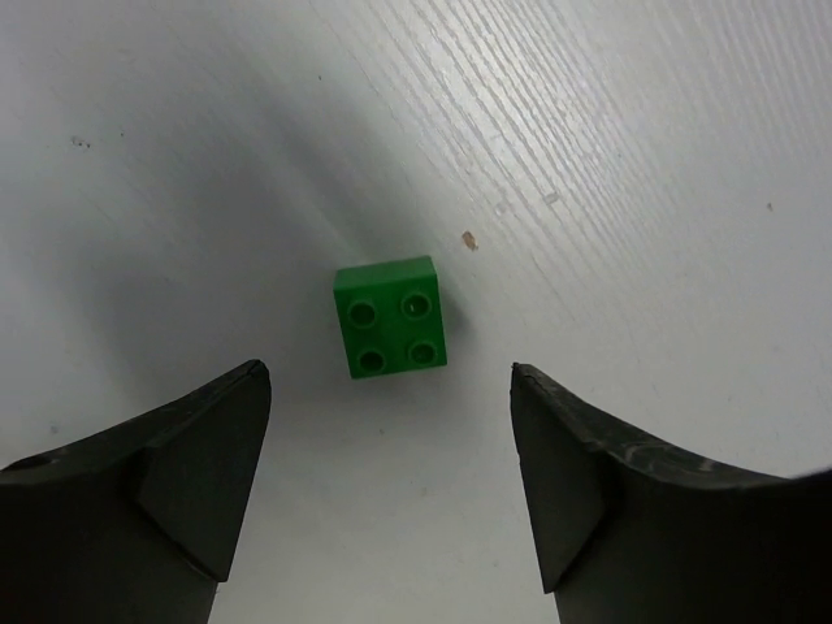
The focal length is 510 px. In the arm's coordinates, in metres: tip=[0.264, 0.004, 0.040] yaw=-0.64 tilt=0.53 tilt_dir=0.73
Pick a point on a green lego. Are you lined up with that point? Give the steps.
Green lego: at (388, 299)
Spot straight below the gripper: (385, 357)
Gap right in the picture ~ 0.002 m
Gap up in the picture ~ 0.019 m
Picture right, in the arm's axes = (cos(yaw), sin(yaw)) = (cos(-0.64), sin(-0.64)) = (0.802, -0.597)
Picture up, in the arm's axes = (-sin(yaw), cos(yaw)) = (0.597, 0.802)
Move = gap right * picture right + gap up * picture up = 0.002 * (0.802, -0.597) + 0.019 * (0.597, 0.802) = (0.013, 0.014) m
New position = tip + move = (0.264, 0.004) + (0.013, 0.014) = (0.277, 0.018) m
Length of the move = sqrt(0.013**2 + 0.014**2) = 0.019 m
Lined up (within 0.02 m)? 0.019 < 0.02, so yes
